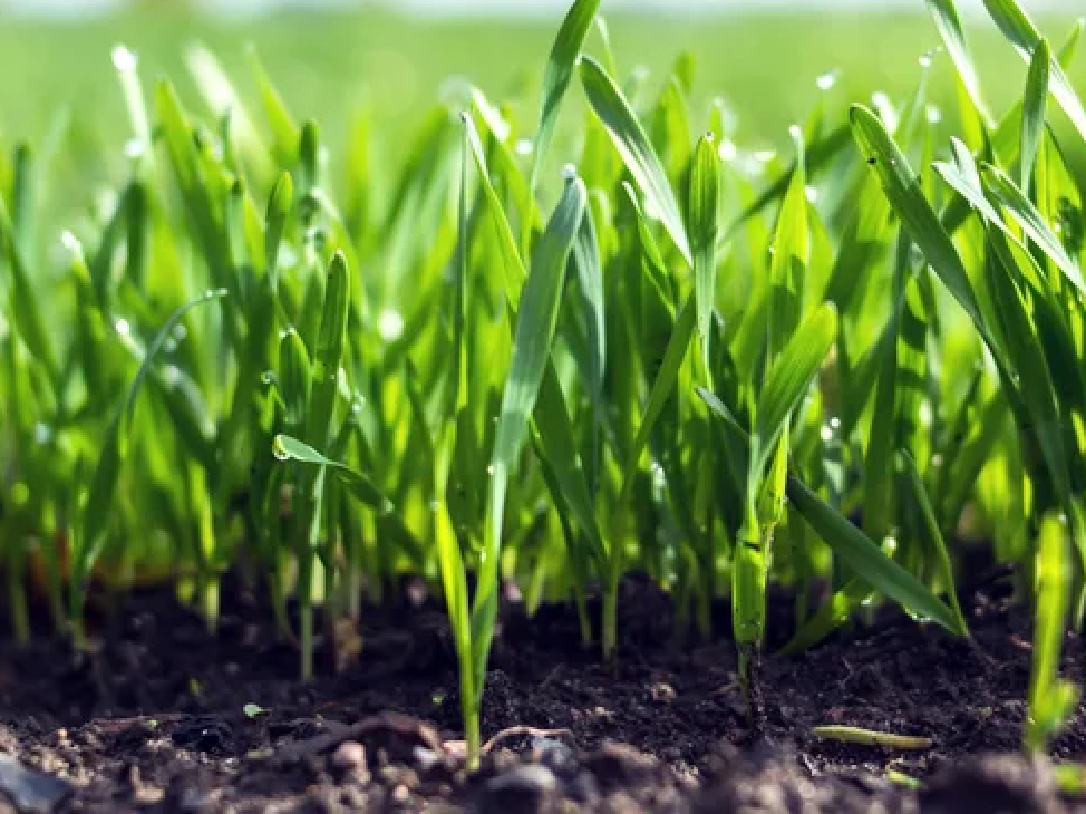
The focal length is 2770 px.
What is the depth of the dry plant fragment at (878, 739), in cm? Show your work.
Edges: (811, 729), (931, 745)
Actual size ~ 2.2 cm
Apparent size = sqrt((931 - 811)**2 + (745 - 729)**2) = 121 px
Depth = focal length * actual size / apparent size = 2770 * 2.2 / 121 = 50.4 cm
